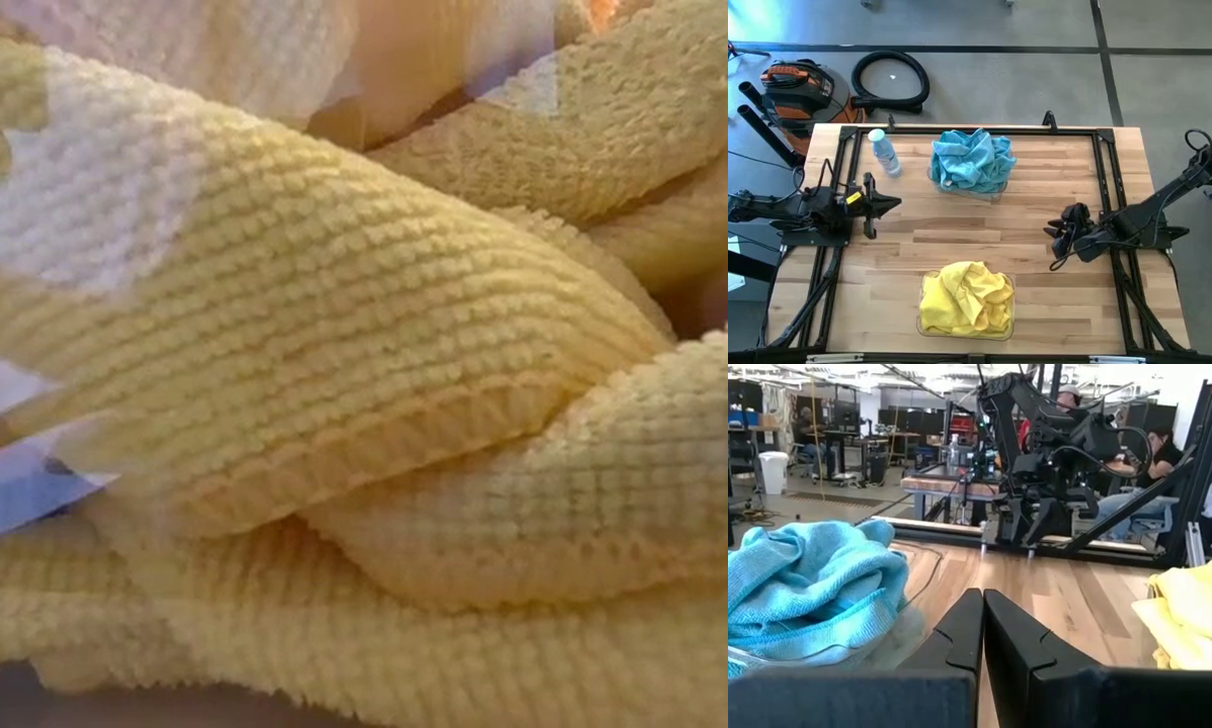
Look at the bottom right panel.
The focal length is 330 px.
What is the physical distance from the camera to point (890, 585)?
1.002 feet

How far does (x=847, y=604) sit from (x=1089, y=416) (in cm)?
45.5

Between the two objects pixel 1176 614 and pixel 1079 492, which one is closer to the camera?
pixel 1176 614

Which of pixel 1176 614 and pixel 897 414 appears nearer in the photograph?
pixel 1176 614

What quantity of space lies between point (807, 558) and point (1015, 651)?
0.979 ft

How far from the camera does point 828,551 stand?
329 millimetres

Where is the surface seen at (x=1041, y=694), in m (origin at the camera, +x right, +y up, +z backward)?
(0.012, -0.025, -0.056)

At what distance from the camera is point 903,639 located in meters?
0.385

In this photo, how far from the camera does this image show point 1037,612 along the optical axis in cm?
50.4

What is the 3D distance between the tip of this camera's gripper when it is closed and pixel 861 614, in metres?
0.154

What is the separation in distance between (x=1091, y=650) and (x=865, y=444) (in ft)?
15.944

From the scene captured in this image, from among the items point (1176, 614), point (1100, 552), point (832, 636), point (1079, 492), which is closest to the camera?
point (832, 636)

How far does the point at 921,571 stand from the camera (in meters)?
0.616

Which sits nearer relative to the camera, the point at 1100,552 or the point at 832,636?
the point at 832,636

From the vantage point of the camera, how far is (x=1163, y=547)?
2.486ft

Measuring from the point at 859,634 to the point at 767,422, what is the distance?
4429 millimetres

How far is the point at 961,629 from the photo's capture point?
0.244 feet

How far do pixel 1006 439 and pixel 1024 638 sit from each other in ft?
2.299

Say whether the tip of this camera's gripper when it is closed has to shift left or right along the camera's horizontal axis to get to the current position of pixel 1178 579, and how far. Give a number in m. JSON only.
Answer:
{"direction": "right", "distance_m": 0.172}

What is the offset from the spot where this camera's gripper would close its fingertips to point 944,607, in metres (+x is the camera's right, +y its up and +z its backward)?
(-0.045, -0.073, -0.387)

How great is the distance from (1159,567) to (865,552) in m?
0.659

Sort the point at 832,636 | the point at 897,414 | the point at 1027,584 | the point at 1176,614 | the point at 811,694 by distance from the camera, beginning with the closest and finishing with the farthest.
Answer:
the point at 811,694, the point at 832,636, the point at 1176,614, the point at 1027,584, the point at 897,414

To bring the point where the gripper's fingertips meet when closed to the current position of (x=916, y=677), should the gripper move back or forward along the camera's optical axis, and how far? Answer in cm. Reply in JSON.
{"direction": "back", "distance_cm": 7.4}

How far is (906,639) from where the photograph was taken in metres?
0.386

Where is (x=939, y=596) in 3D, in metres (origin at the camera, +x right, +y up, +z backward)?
(-0.050, -0.082, -0.524)

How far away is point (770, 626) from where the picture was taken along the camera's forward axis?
244 millimetres

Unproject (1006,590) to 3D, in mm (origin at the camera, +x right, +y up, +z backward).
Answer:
(63, -78, -569)
